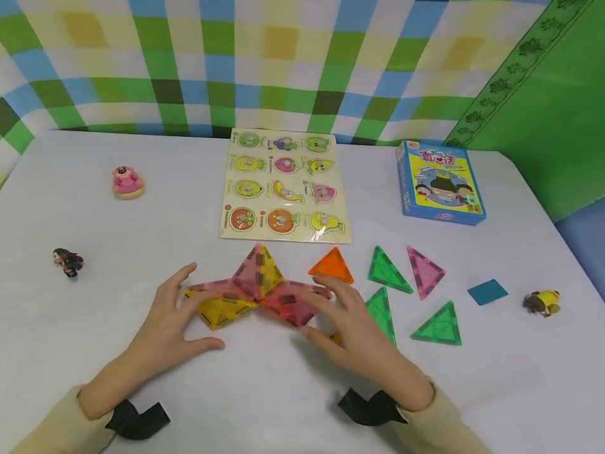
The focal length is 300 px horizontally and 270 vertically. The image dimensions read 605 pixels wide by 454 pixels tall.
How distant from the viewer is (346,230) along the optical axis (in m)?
0.52

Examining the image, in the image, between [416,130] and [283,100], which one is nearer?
[283,100]

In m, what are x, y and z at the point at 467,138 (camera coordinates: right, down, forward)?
(0.356, -0.214, 0.703)

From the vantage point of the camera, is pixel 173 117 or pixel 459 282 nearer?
pixel 459 282

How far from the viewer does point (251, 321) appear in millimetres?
411

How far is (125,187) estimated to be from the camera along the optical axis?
46.3cm

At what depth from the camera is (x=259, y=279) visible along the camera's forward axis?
15.76 inches

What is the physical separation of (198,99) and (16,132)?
344 mm

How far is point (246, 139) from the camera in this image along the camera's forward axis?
0.61 meters

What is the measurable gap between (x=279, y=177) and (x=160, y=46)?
0.31 metres

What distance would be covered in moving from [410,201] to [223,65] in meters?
0.43

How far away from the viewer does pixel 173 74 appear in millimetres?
516

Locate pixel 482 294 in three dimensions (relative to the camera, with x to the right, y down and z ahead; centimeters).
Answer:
(27.4, 11.6, 49.5)

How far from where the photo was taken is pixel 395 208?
1.868 ft

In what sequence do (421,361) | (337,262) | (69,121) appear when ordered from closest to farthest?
(421,361) < (337,262) < (69,121)

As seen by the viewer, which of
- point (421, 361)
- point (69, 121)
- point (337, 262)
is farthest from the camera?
point (69, 121)

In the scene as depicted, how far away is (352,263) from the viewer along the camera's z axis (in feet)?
1.61

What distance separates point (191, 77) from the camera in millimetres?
529

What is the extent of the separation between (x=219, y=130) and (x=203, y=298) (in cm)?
44.5

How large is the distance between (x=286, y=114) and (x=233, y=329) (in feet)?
1.54

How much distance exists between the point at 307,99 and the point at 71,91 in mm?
444

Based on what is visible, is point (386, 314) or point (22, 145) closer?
point (386, 314)

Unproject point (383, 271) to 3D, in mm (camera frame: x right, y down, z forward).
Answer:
(127, 79, 495)
